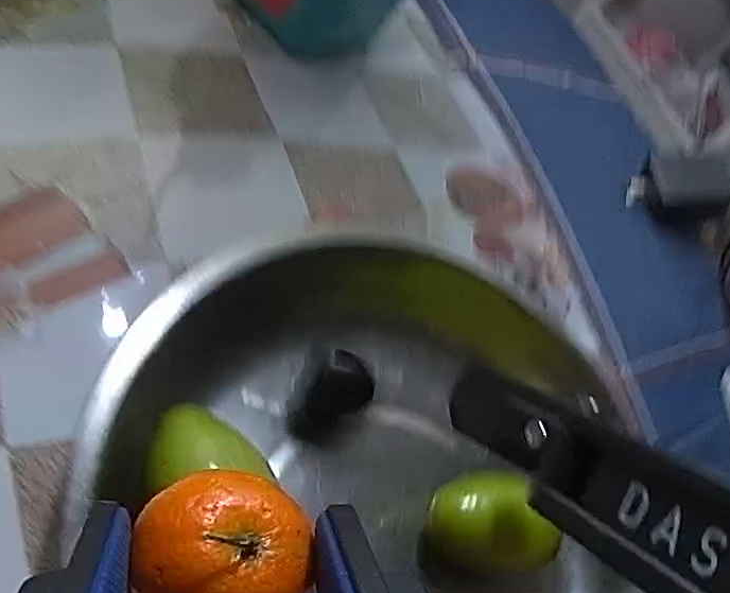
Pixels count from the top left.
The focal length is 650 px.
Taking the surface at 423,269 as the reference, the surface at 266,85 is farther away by 51mm.
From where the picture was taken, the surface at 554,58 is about 494mm away.
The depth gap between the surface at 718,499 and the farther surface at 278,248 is 151mm.
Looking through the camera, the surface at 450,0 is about 458mm away.
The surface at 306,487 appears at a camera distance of 221mm.
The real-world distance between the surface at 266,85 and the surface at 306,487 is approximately 196mm.
